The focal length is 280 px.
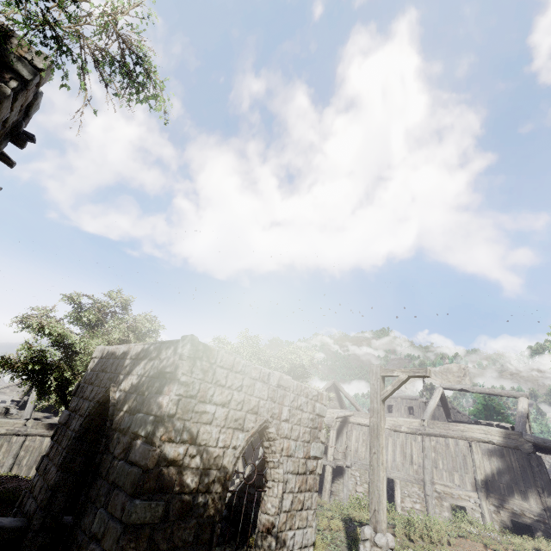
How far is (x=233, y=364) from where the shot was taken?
23.1 feet

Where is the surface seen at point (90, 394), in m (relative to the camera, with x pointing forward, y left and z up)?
(8.33, 5.58, -3.60)

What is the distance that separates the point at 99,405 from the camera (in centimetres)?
753

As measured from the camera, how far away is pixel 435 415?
30859mm

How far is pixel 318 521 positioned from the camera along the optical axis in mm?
10656

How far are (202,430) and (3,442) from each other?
19.6 m

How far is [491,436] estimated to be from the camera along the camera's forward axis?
14.4m

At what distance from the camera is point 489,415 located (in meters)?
28.2

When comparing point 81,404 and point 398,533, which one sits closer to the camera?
point 81,404

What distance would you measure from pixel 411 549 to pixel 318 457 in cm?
418

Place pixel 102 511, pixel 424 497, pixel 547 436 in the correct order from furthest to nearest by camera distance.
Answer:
pixel 547 436
pixel 424 497
pixel 102 511

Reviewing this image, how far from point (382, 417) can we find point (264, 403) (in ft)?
10.2

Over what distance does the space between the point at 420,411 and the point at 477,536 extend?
874 inches

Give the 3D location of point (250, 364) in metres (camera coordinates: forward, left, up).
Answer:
(7.47, 0.69, -2.42)

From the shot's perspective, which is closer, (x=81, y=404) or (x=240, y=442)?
(x=240, y=442)

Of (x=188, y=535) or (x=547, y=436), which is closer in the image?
(x=188, y=535)

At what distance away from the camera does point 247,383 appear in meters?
7.27

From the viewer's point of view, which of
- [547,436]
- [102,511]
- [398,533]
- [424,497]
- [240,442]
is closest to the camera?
[102,511]

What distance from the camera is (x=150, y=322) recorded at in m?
16.3

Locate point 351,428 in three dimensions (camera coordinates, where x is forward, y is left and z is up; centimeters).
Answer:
(1894, -524, -1050)

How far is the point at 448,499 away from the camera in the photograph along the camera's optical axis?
14.2 metres

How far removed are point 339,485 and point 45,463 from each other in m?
16.6

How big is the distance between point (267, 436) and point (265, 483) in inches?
47.2
